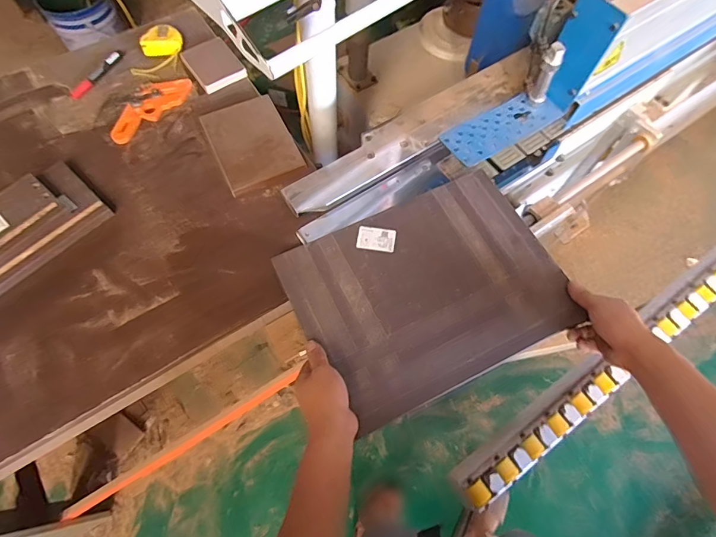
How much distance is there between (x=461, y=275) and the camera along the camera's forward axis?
63.4 centimetres

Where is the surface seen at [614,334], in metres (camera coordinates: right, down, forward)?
(0.333, 0.086, 0.536)

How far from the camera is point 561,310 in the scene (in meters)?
0.603

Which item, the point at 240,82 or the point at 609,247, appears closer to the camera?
the point at 240,82

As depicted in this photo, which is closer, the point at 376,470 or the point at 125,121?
the point at 125,121

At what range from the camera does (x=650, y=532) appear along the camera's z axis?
1282 mm

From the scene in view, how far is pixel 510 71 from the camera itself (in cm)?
83.0

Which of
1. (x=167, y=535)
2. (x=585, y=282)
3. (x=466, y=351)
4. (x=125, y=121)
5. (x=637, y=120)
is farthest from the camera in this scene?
(x=585, y=282)

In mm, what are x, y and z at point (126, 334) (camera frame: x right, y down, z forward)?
(-351, 100, 625)

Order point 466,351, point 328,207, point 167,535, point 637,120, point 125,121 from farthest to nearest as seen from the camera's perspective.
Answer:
point 167,535 > point 637,120 > point 125,121 > point 328,207 > point 466,351

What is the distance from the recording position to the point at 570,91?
68.4 cm

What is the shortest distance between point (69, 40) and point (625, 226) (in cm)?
253.2

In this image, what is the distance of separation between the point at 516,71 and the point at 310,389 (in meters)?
0.734

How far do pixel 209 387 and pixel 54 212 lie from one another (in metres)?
0.864

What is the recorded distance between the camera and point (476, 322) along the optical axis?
0.605 meters

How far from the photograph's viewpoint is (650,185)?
176.4 cm

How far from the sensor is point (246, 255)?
0.691 meters

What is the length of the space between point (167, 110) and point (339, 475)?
0.737 meters

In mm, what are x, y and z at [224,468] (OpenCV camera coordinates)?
(-418, 624, 1286)

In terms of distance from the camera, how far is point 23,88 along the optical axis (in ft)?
2.726

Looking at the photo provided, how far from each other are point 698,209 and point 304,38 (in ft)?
6.130

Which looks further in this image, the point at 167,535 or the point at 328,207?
the point at 167,535

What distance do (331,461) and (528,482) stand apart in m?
1.151
